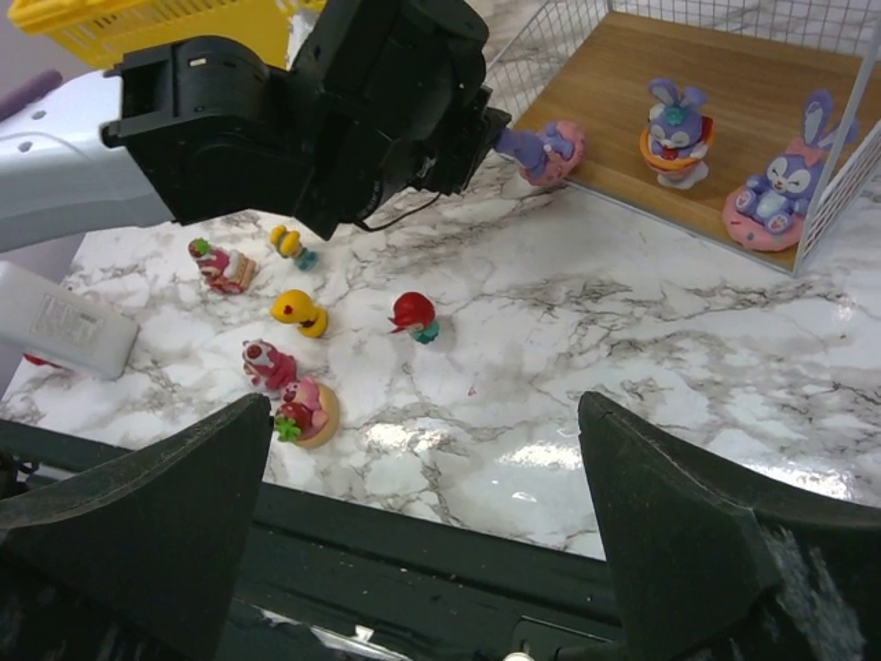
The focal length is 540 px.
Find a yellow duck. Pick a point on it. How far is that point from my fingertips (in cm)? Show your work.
Where the fingertips would meet: pixel (422, 405), depth ≈ 14.9 cm
Yellow duck: pixel (292, 309), depth ≈ 50.7 cm
Forward = object depth − fingertip depth = 50.7 − 14.9 = 35.8 cm
Right of the fingertips ≈ -13.6 cm
Down from the fingertips ≈ -4.3 cm
Straight-line distance = √(forward² + right² + down²) = √(35.8² + (-13.6)² + (-4.3)²) = 38.5 cm
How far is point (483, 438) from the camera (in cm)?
43.5
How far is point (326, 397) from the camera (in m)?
0.493
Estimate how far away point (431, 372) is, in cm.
47.8
